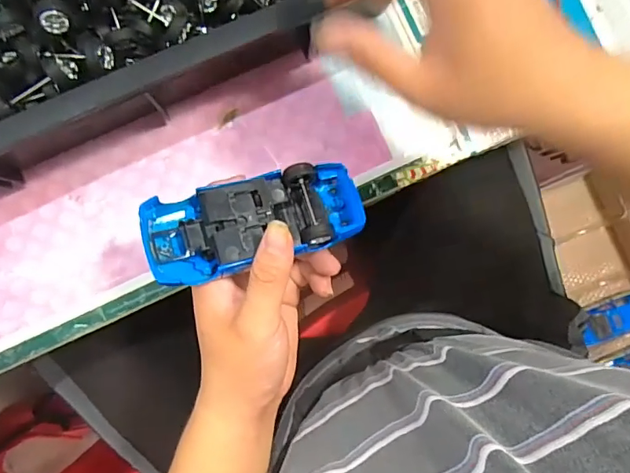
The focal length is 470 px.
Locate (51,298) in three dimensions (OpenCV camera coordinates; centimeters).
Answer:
(-21.0, 4.9, 37.6)

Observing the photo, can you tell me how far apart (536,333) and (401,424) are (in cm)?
25.8

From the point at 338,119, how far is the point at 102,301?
0.242m

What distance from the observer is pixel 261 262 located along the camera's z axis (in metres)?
0.262

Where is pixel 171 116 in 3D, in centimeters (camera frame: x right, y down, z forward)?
(-11.8, -9.8, 38.8)

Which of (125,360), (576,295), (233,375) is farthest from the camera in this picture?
(576,295)

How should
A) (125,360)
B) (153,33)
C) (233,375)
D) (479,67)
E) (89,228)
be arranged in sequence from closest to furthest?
1. (479,67)
2. (233,375)
3. (153,33)
4. (89,228)
5. (125,360)

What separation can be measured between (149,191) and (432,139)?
9.39 inches

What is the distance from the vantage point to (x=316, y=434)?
318 millimetres

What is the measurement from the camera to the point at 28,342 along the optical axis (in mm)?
371

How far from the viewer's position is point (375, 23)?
23.7cm

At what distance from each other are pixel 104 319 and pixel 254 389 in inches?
6.56

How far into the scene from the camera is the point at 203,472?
0.291 meters

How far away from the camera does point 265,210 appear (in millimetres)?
285

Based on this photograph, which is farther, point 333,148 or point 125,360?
point 125,360

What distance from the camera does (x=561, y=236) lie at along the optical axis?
2.163ft

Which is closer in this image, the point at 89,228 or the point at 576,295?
the point at 89,228

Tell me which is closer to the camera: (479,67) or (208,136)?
(479,67)

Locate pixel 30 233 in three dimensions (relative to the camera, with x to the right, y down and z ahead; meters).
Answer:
(-0.229, -0.002, 0.380)

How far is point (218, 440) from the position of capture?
0.288 m

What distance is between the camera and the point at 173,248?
28.2 cm

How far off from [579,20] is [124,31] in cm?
38.5

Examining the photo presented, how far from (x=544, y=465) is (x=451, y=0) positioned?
20.8cm
